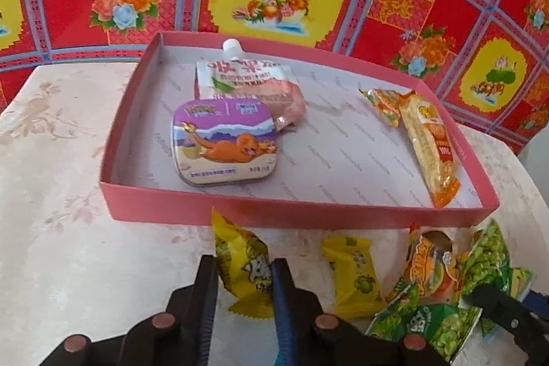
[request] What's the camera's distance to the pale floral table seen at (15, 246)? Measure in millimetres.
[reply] From the viewpoint of this photo, the pale floral table seen at (15, 246) is 121 millimetres away.
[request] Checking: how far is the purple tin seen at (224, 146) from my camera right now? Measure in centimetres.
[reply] In this image, the depth of the purple tin seen at (224, 146) is roughly 16 centimetres.
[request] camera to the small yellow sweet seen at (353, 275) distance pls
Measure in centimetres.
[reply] The estimated depth of the small yellow sweet seen at (353, 275) from the camera is 13 centimetres.
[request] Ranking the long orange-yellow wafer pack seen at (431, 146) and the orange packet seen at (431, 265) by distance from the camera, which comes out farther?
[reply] Of the long orange-yellow wafer pack seen at (431, 146) and the orange packet seen at (431, 265), the one sitting further away is the long orange-yellow wafer pack.
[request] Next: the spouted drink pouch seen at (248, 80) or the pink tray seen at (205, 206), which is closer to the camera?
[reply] In the depth comparison of the spouted drink pouch seen at (248, 80) and the pink tray seen at (205, 206), the closer one is the pink tray.
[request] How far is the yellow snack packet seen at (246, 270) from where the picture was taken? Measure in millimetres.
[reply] Seen from the camera, the yellow snack packet seen at (246, 270) lies at a depth of 110 millimetres.
